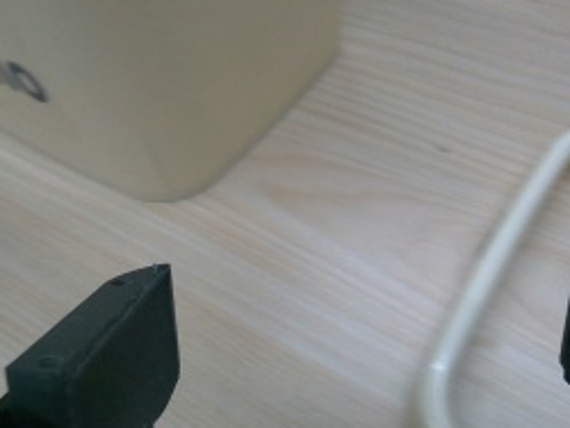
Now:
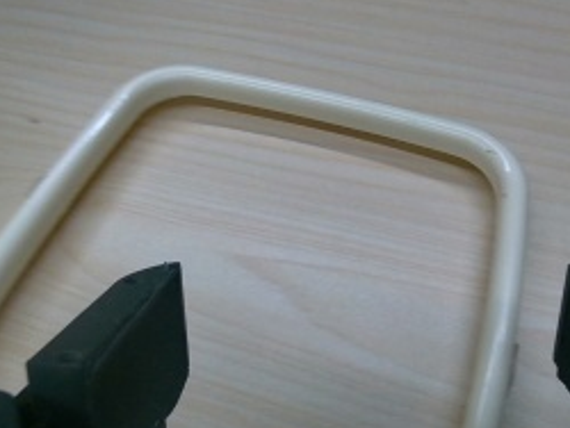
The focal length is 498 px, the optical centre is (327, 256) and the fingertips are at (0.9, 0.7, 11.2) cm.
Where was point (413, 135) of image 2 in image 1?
out of view
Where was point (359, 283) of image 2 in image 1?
out of view
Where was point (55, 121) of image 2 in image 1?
[463, 154]
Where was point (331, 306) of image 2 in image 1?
out of view
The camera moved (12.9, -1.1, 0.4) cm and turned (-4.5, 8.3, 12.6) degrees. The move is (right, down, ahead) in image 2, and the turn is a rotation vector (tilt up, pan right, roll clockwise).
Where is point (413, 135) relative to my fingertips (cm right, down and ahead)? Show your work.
In image 1: out of view, so can't triangulate
Depth by eye: about 19.1 cm
Right of the camera = (x - centre x) * depth / focal length = (413 - 327) * 19.1 / 498 = 3.3 cm
Down from the camera = (y - centre y) * depth / focal length = (135 - 256) * 19.1 / 498 = -4.6 cm
Offset = (right, down, depth) - fingertips = (3.3, -4.6, 19.1) - (0.9, 0.7, 11.2) = (2.4, -5.3, 7.9) cm
Between the fingers? no
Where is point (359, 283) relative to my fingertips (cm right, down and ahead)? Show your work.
In image 1: out of view, so can't triangulate
Depth by eye: about 16.6 cm
Right of the camera = (x - centre x) * depth / focal length = (359 - 327) * 16.6 / 498 = 1.1 cm
Down from the camera = (y - centre y) * depth / focal length = (283 - 256) * 16.6 / 498 = 0.9 cm
Offset = (right, down, depth) - fingertips = (1.1, 0.9, 16.6) - (0.9, 0.7, 11.2) = (0.2, 0.2, 5.4) cm
Between the fingers? no
